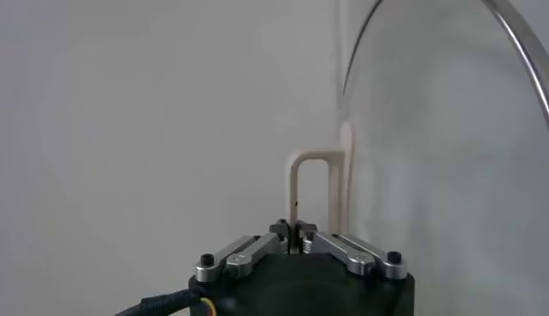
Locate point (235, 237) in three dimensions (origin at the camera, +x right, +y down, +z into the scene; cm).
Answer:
(-8.9, 16.3, 60.1)

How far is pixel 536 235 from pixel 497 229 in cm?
2.2

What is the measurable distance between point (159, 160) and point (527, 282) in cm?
58.1

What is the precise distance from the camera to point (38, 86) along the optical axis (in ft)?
1.78

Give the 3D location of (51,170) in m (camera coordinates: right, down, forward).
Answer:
(-0.473, 0.020, 0.585)

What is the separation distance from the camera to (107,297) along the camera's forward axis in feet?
2.11

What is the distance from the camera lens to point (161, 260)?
24.45 inches

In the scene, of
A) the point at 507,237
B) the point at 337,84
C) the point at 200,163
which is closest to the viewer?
the point at 507,237

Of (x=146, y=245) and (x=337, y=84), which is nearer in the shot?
(x=337, y=84)

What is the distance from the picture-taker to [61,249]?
0.62 meters

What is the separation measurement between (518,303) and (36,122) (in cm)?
74.8

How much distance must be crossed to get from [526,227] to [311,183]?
451mm

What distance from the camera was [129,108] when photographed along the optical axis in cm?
56.4

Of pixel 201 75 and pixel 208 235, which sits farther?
pixel 208 235

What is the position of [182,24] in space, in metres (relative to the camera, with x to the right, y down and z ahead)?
(-0.181, -0.260, 0.535)

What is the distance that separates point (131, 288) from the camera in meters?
0.64

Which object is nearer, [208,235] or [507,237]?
[507,237]

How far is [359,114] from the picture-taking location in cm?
37.8

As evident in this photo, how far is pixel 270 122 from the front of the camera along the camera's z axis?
55.8cm

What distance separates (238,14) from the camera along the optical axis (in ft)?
1.73

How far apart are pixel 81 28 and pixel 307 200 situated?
1.792 ft

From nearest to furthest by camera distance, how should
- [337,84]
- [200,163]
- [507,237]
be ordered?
[507,237] < [337,84] < [200,163]

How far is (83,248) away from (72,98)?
32.7cm
